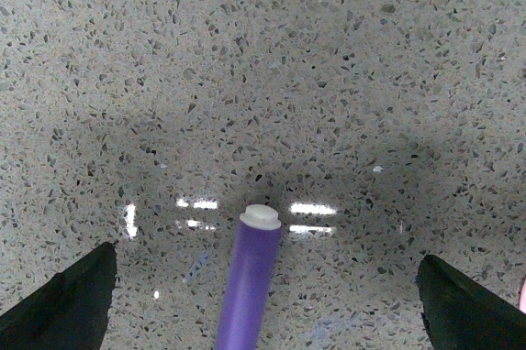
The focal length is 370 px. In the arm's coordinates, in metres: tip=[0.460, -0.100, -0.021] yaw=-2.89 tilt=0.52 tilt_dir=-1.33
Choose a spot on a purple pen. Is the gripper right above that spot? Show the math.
Purple pen: pixel (246, 301)
Going straight down, the gripper lands at: (257, 242)
Offset right in the image ≈ -0.003 m
Offset up in the image ≈ -0.021 m
Image right, in the arm's axes = (cos(yaw), sin(yaw)) = (cos(-2.89), sin(-2.89)) = (-0.969, -0.249)
Image up, in the arm's axes = (-sin(yaw), cos(yaw)) = (0.249, -0.969)
Move = offset right × image right + offset up × image up = -0.003 × (-0.969, -0.249) + (-0.021) × (0.249, -0.969) = (-0.002, 0.021) m
New position = tip + move = (0.460, -0.100) + (-0.002, 0.021) = (0.458, -0.079) m
Distance to move = √((-0.002)² + 0.021²) = 0.021 m
Lined up (within 0.02 m)? 0.021 ≥ 0.02, so no
